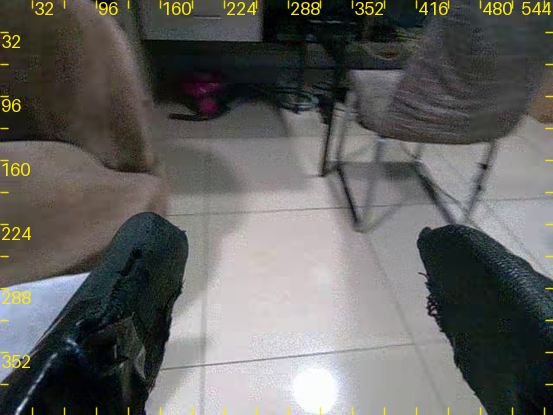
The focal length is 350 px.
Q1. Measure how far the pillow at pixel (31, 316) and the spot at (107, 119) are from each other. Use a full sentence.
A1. Taking depth into account, the pillow at pixel (31, 316) and the spot at (107, 119) are 40.3 cm apart.

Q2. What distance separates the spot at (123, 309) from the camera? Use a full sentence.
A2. The distance from the camera to the spot at (123, 309) is 6.2 cm.

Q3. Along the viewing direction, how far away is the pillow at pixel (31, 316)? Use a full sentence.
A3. The distance from the camera to the pillow at pixel (31, 316) is 53.8 cm.

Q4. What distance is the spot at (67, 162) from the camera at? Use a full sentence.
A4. From where the picture was taken, the spot at (67, 162) is about 81.4 cm away.

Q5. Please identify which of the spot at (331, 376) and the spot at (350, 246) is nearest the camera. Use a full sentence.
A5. Comparing how far the spot at (331, 376) and the spot at (350, 246) are from the camera, the nearer is the spot at (331, 376).

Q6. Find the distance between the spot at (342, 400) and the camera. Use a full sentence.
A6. The spot at (342, 400) lies at roughly 77.7 cm from the camera.

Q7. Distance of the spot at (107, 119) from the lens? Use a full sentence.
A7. Relative to the camera, the spot at (107, 119) sits at a depth of 73.4 cm.

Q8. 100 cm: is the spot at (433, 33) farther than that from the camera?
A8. no

